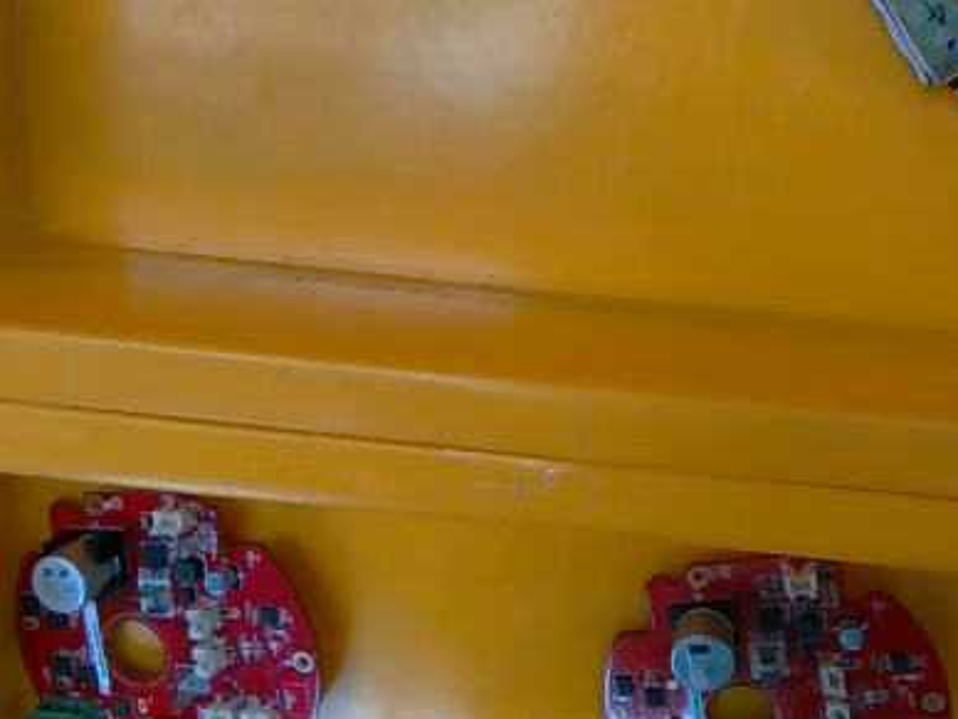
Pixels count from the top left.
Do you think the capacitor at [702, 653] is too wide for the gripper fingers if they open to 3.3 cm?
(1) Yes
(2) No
2
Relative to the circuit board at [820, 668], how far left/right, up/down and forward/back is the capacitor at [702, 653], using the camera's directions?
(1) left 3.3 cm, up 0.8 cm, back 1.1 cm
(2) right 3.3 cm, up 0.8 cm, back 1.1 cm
1
